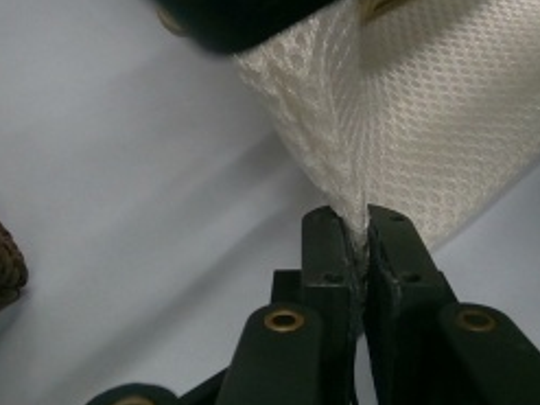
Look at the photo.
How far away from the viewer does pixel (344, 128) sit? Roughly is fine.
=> 10 centimetres.
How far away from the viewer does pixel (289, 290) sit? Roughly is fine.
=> 8 centimetres.
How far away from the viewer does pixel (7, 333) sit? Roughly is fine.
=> 10 centimetres.
